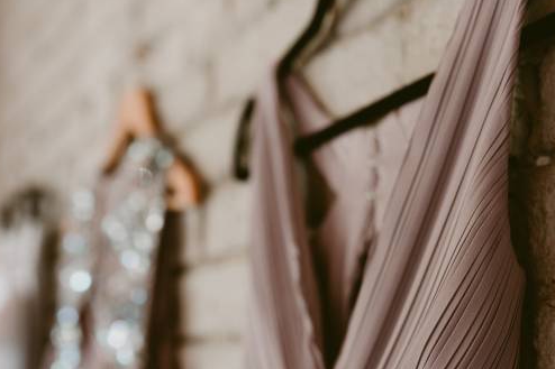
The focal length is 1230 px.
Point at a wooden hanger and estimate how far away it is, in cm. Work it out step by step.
Pixel: (149, 127)
Edge pixels: (120, 103), (192, 206)
Apparent span = √((192 - 120)² + (206 - 103)²) = 126 px
Physical span ≈ 15.9 cm
Depth = focal length · physical span / apparent span = 1230 · 15.9 / 126 = 155.2 cm
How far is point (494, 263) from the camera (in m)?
0.90
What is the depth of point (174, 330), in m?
1.47
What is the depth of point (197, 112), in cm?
146.9
